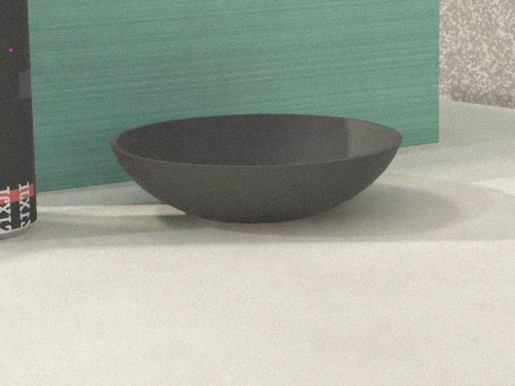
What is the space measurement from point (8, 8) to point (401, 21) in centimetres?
27.0

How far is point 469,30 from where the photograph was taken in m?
3.616

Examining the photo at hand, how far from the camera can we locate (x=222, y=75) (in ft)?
3.012

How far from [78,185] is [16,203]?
10.9 centimetres

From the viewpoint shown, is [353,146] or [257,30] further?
[257,30]

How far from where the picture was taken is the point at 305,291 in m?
0.695

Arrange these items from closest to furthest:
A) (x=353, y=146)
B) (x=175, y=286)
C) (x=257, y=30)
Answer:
1. (x=175, y=286)
2. (x=353, y=146)
3. (x=257, y=30)

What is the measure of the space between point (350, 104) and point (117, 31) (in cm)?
14.2

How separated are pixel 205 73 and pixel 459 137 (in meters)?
0.168

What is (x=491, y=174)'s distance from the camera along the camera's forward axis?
2.971ft

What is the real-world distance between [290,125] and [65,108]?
110 mm

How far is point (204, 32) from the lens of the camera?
909mm

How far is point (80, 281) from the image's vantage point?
715 mm

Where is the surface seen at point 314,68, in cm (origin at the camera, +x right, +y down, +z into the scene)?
(2.9, -6.4, 94.4)

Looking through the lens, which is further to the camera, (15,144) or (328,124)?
(328,124)

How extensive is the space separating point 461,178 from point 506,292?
8.38 inches

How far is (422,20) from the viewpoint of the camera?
0.971 m

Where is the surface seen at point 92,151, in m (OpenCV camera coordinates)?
(-0.081, -0.020, 0.890)

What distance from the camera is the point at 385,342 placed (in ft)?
2.059

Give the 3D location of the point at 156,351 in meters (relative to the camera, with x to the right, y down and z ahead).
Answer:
(-0.035, 0.054, 0.622)

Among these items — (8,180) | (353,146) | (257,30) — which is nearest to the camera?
(8,180)

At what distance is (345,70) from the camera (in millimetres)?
953
